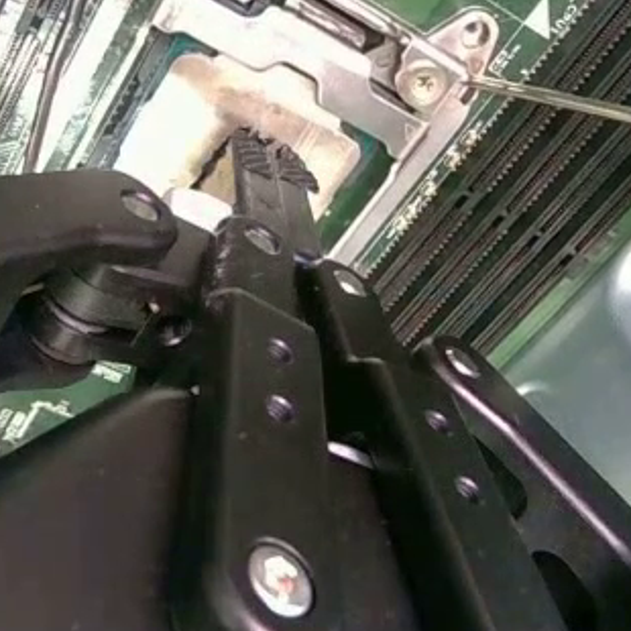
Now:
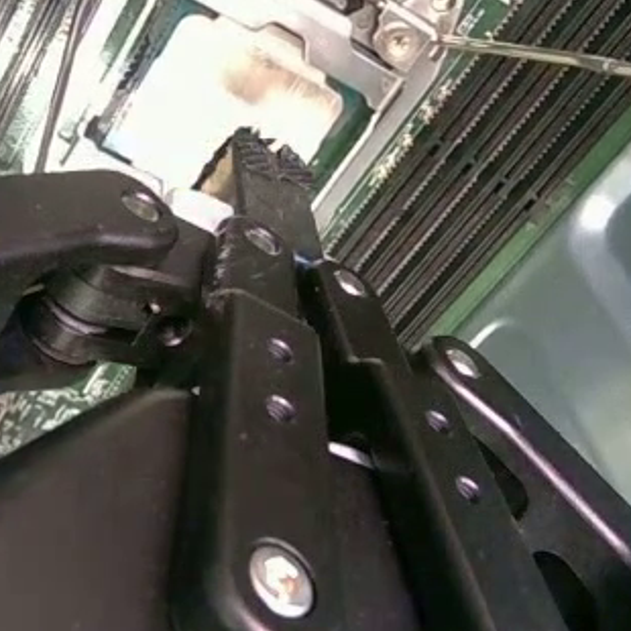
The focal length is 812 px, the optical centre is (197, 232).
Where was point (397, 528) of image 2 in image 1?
on the gripper
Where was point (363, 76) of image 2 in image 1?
[383, 121]
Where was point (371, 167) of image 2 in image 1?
[390, 218]
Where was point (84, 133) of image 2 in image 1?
hidden
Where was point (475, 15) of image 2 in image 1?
[509, 51]
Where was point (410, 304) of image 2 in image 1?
hidden
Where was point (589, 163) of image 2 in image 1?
out of view
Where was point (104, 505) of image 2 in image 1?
on the gripper
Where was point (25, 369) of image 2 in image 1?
on the gripper
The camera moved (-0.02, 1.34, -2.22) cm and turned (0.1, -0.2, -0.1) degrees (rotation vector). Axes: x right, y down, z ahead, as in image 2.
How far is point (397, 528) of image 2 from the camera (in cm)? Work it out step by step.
Match in image 1: it moves with the camera, so can't triangulate
Depth by eye ~ 8.3 cm
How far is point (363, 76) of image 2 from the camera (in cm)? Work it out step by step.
Match in image 1: (383, 121)
Lens distortion: small
Corrected for the turn = (383, 121) rotated by (-0.1, 0.2, 0.1) degrees = (386, 123)
Shift in y = 123 - 76 = 47 px
Pixels from centre = 123 - 232 = -109 px
Depth = (focal length * move down - pixels from centre * move ahead) / shift = (812 * 1.34 - (-109) * (-2.22)) / 47 = (1088.08 - 241.98) / 47 = 846.1 / 47 = 18.0 cm
